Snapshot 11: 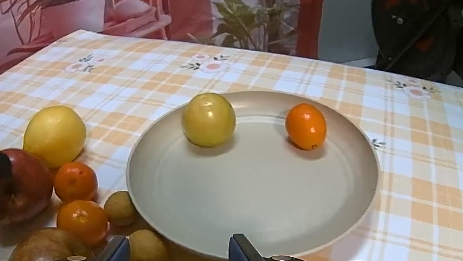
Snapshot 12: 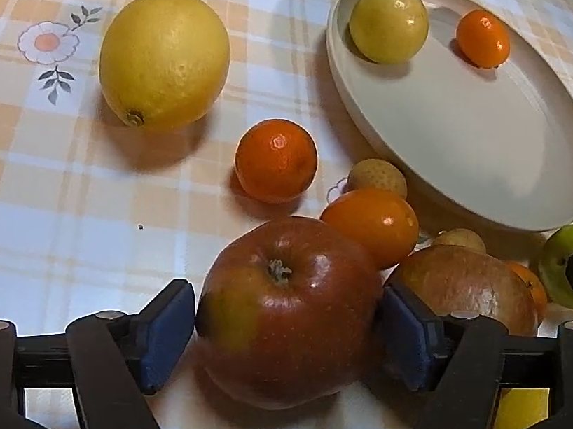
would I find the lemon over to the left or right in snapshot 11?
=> left
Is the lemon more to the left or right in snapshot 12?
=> left
